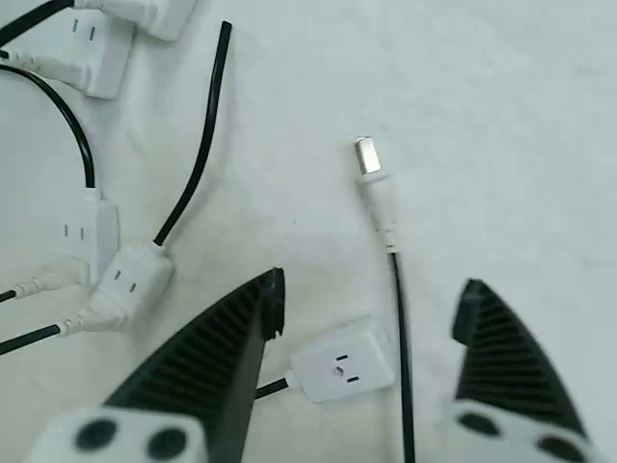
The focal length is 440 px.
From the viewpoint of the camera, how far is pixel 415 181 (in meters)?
0.200

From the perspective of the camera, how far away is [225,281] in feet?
0.818

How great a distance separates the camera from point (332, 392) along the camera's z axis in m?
0.231

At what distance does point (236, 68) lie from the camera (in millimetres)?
221

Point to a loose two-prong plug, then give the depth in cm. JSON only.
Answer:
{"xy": [373, 183], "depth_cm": 20.8}

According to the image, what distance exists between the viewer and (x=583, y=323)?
0.616 feet

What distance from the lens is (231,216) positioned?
24.0 centimetres

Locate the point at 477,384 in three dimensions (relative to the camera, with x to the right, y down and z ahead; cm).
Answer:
(3.4, 3.1, 8.6)

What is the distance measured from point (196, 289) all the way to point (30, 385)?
187 mm

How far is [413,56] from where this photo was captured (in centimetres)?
19.0

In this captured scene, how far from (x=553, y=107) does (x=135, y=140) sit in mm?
211

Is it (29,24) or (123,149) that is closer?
(29,24)

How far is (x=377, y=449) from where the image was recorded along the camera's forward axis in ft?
0.775

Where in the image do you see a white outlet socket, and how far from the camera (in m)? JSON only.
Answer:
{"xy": [342, 362], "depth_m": 0.223}

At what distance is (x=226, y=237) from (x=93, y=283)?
100 mm

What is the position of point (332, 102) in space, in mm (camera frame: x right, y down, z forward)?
(14, -58, 207)

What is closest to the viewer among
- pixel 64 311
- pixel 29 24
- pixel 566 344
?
pixel 29 24

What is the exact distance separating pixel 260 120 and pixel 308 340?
0.119m

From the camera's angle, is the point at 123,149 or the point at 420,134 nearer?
the point at 420,134
